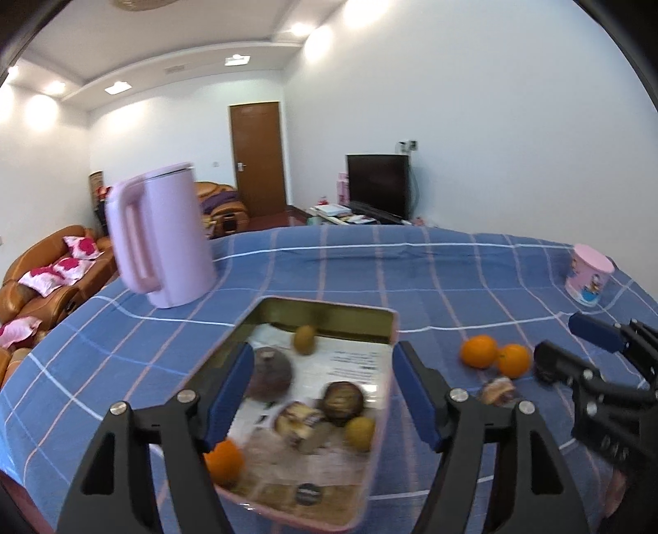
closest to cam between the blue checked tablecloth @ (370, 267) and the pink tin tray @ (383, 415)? the pink tin tray
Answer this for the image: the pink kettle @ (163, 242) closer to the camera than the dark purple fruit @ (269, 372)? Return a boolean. false
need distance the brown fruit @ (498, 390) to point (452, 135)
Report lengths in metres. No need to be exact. ~1.51 metres
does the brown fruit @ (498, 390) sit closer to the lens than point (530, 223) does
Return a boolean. true
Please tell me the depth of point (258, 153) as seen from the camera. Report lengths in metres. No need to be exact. ~3.82 metres
